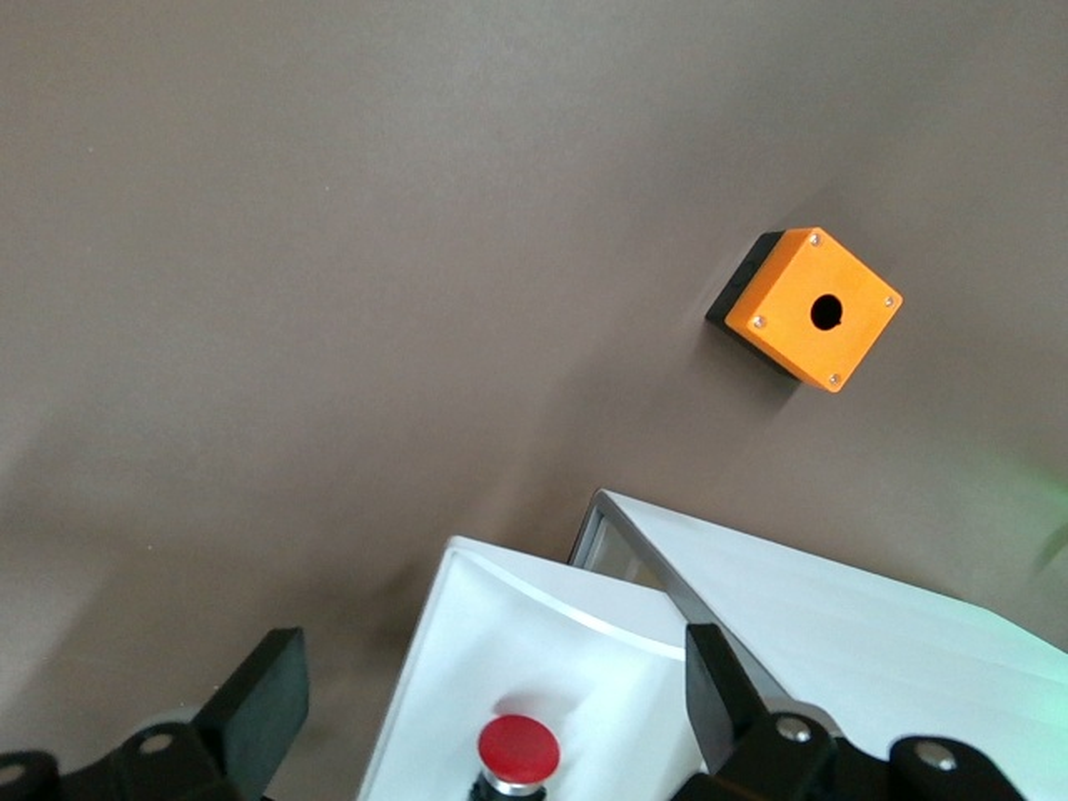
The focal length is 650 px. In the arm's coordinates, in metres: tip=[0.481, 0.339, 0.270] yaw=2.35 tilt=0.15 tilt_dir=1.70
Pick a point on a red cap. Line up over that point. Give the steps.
Red cap: at (519, 748)
Going straight down, the gripper lands at: (466, 409)
Gap right in the image ≈ 0.016 m
Gap up in the image ≈ -0.124 m
Image right, in the arm's axes = (cos(yaw), sin(yaw)) = (cos(2.35), sin(2.35)) = (-0.703, 0.711)
Image up, in the arm's axes = (-sin(yaw), cos(yaw)) = (-0.711, -0.703)
Move = gap right × image right + gap up × image up = 0.016 × (-0.703, 0.711) + (-0.124) × (-0.711, -0.703) = (0.077, 0.099) m
New position = tip + move = (0.481, 0.339) + (0.077, 0.099) = (0.558, 0.438) m
Length of the move = √(0.077² + 0.099²) = 0.125 m
Lined up before the move (within 0.02 m)? 0.125 ≥ 0.02, so no
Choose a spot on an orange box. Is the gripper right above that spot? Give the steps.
Orange box: at (805, 304)
Going straight down, the gripper lands at: (466, 409)
Gap right in the image ≈ 0.202 m
Gap up in the image ≈ 0.069 m
Image right, in the arm's axes = (cos(yaw), sin(yaw)) = (cos(2.35), sin(2.35)) = (-0.703, 0.711)
Image up, in the arm's axes = (-sin(yaw), cos(yaw)) = (-0.711, -0.703)
Move = gap right × image right + gap up × image up = 0.202 × (-0.703, 0.711) + 0.069 × (-0.711, -0.703) = (-0.191, 0.095) m
New position = tip + move = (0.481, 0.339) + (-0.191, 0.095) = (0.290, 0.434) m
Length of the move = √((-0.191)² + 0.095²) = 0.213 m
Lined up (within 0.02 m)? 0.213 ≥ 0.02, so no
